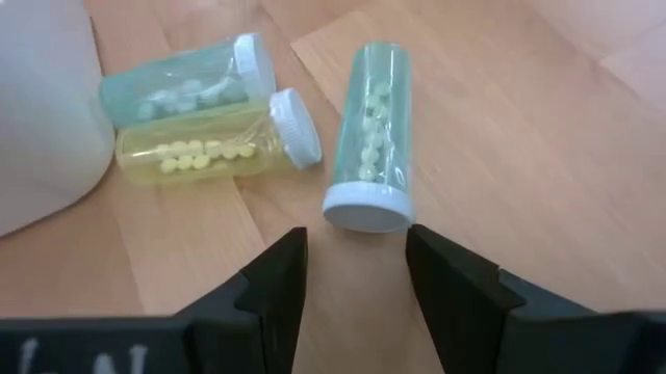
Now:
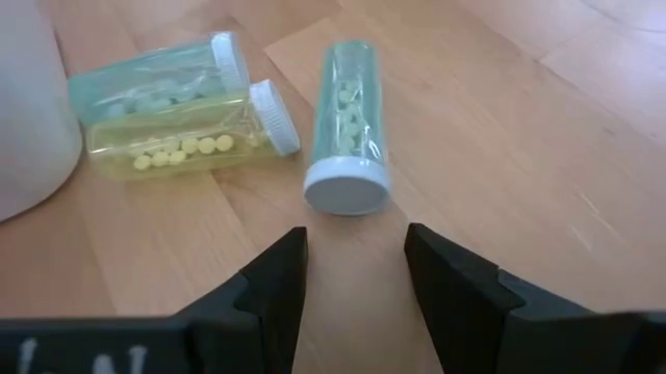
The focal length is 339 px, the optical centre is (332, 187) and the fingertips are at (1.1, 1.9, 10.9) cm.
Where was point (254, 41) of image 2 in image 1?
[283, 34]
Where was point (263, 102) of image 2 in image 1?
[283, 115]
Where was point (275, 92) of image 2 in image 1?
[296, 103]
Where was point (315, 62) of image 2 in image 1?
[344, 61]
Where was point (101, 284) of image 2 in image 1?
[130, 283]
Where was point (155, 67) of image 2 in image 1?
[181, 70]
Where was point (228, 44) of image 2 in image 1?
[250, 47]
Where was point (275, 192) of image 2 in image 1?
[293, 202]
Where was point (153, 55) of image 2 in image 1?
[179, 58]
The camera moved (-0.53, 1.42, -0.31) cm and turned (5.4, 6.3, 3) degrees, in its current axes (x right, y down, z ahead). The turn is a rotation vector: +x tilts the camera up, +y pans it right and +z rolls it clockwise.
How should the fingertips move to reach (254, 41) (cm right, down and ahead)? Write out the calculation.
In image 1: (283, 34)
Lens distortion: small
Without the rotation = (283, 34) rotated by (-5.4, -6.3, -3) degrees = (240, 72)
Disparity in y = 72 - 41 = 31 px
Pixels from centre = 72 - 187 = -115 px
Depth = (focal length · move down - pixels from centre · move ahead) / disparity = (339 · 1.42 - (-115) · (-0.31)) / 31 = (481.38 - 35.65) / 31 = 445.73 / 31 = 14.4 cm
Right of the camera = (x - centre x) · depth / focal length = (254 - 332) · 14.4 / 339 = -3.3 cm
Down from the camera = (y - centre y) · depth / focal length = (41 - 187) · 14.4 / 339 = -6.2 cm
From the fingertips = (right, down, depth) - fingertips = (-3.3, -6.2, 14.4) - (1.1, 1.9, 10.9) = (-4.4, -8.1, 3.5) cm
Between the fingers? no
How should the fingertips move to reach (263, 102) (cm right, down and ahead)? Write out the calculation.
In image 1: (283, 115)
Lens distortion: small
Without the rotation = (283, 115) rotated by (-5.4, -6.3, -3) degrees = (242, 150)
Disparity in y = 150 - 102 = 48 px
Pixels from centre = 150 - 187 = -37 px
Depth = (focal length · move down - pixels from centre · move ahead) / disparity = (339 · 1.42 - (-37) · (-0.31)) / 48 = (481.38 - 11.47) / 48 = 469.91 / 48 = 9.8 cm
Right of the camera = (x - centre x) · depth / focal length = (263 - 332) · 9.8 / 339 = -2.0 cm
Down from the camera = (y - centre y) · depth / focal length = (102 - 187) · 9.8 / 339 = -2.5 cm
From the fingertips = (right, down, depth) - fingertips = (-2.0, -2.5, 9.8) - (1.1, 1.9, 10.9) = (-3.1, -4.4, -1.1) cm
Between the fingers? no
